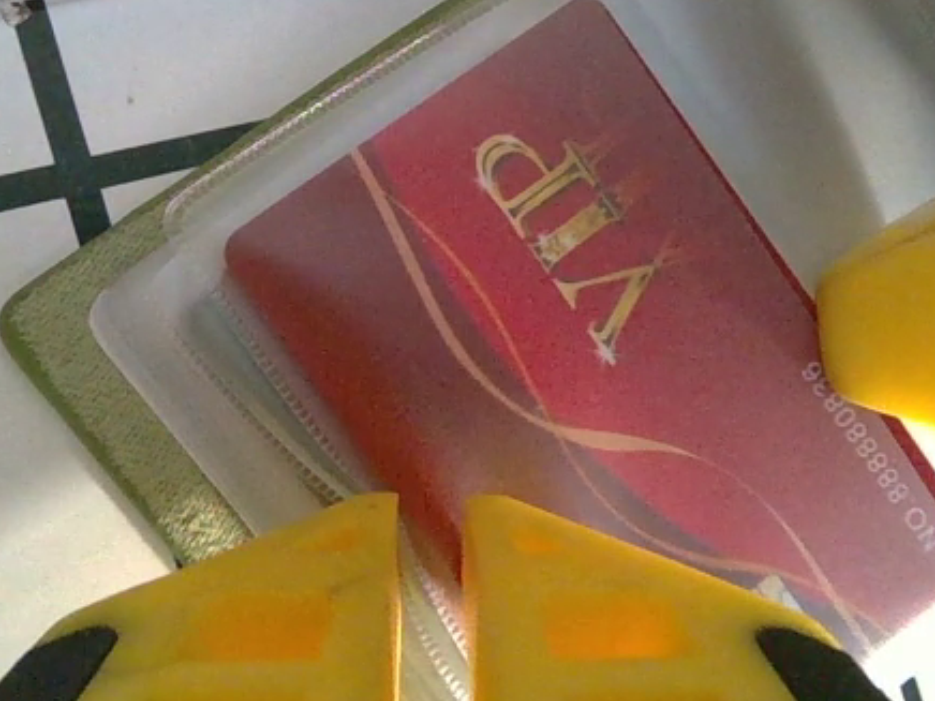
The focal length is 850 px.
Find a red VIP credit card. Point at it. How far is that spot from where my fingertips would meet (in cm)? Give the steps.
Where the fingertips would meet: pixel (431, 538), depth ≈ 9.4 cm
Red VIP credit card: pixel (530, 299), depth ≈ 10.1 cm
Forward = object depth - fingertip depth = 10.1 - 9.4 = 0.7 cm
Right of the fingertips ≈ 1.2 cm
Down from the fingertips ≈ -2.6 cm
Distance = √(forward² + right² + down²) = √(0.7² + 1.2² + (-2.6)²) = 2.9 cm
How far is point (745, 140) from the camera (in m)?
0.133
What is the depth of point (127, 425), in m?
0.094
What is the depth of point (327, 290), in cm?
9.8
